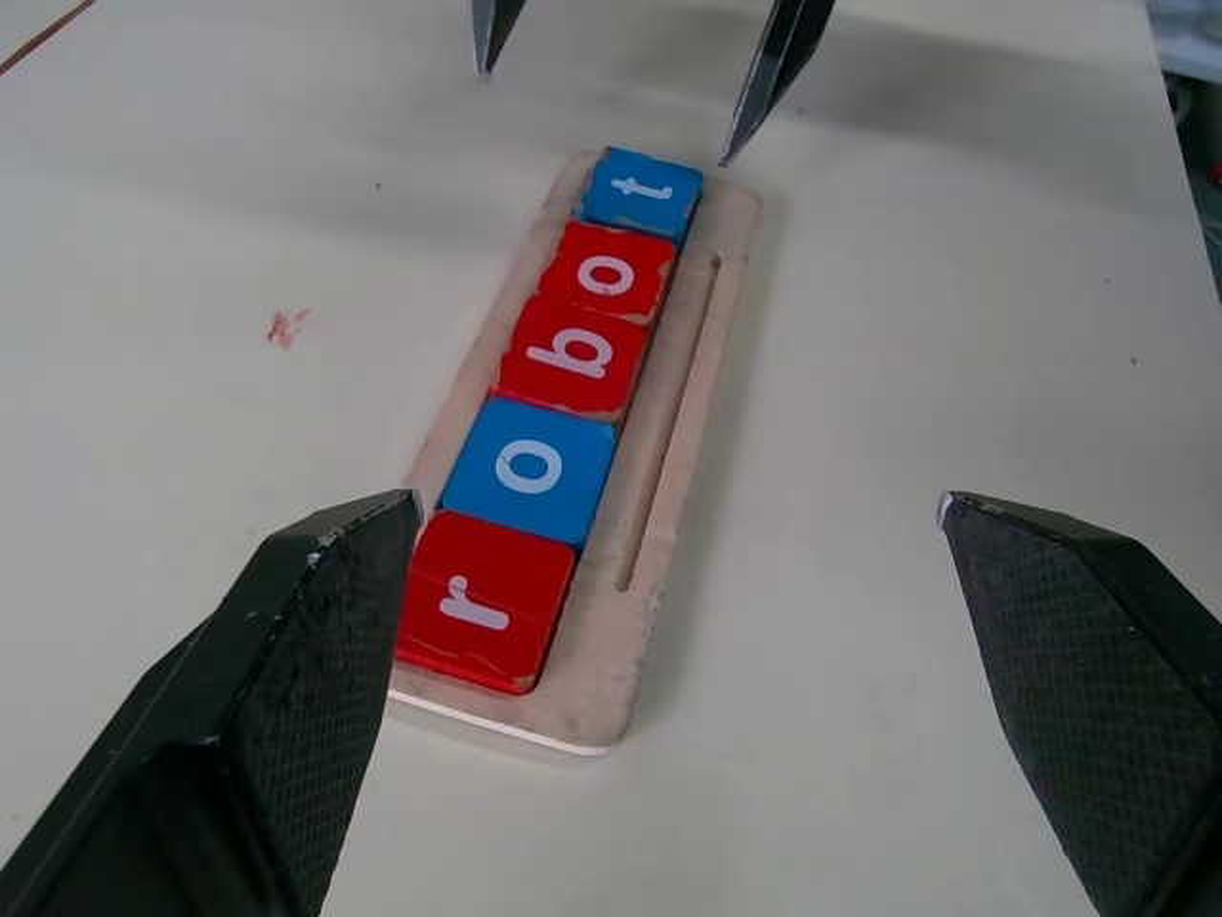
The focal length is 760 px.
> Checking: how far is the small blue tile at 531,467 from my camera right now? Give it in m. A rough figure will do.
That's 0.16 meters.
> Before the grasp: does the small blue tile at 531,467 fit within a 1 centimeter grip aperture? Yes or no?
No
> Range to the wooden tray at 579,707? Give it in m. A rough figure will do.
I'd say 0.14 meters.
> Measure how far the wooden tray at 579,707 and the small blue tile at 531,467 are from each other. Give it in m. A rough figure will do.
I get 0.05 meters.
